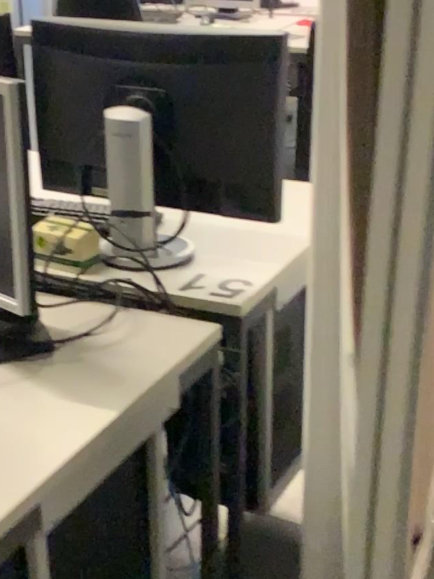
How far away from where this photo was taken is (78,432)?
151 centimetres

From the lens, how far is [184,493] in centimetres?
197

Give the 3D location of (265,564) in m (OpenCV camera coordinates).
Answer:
(0.10, 0.57, 2.21)

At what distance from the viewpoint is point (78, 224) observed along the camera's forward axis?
219 cm

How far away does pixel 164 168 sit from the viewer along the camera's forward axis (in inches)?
83.4

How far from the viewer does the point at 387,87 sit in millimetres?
968

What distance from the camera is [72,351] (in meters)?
1.76

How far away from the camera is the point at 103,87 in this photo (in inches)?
83.2

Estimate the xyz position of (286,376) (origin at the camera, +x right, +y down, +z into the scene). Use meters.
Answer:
(0.15, 0.18, 2.28)

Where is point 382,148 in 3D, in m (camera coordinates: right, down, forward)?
(0.15, -0.13, 0.99)

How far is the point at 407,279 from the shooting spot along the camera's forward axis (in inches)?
39.7

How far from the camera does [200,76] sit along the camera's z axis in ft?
6.65
